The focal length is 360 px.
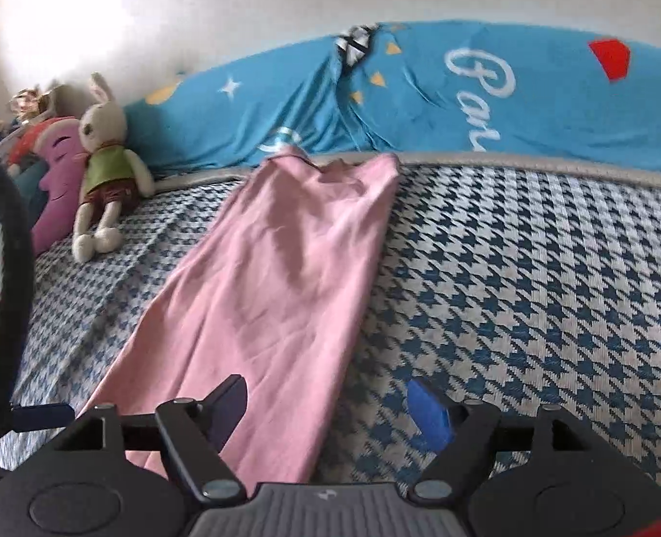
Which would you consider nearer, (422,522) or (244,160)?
(422,522)

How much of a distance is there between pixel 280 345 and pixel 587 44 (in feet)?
1.553

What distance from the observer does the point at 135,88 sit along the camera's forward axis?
635mm

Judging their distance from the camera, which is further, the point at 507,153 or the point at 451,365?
the point at 507,153

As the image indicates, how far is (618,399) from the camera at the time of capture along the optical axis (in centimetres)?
15.7

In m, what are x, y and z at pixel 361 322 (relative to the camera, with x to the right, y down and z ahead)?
(0.022, 0.037, 0.252)

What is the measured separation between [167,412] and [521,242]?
28.5 cm

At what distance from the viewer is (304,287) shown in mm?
288

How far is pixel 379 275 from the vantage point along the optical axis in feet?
0.950

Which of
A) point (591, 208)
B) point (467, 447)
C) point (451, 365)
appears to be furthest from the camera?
point (591, 208)

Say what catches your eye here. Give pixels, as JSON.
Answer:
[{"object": "black cable", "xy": [4, 253]}]

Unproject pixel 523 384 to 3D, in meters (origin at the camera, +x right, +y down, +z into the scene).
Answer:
(0.117, 0.068, 0.189)

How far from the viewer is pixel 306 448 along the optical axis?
185mm

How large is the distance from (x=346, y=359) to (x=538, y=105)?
1.187ft

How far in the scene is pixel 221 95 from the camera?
50.4 cm

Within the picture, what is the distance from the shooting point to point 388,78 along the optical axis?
403mm

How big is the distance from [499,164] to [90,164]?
2.175ft

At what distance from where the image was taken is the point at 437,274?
0.274 meters
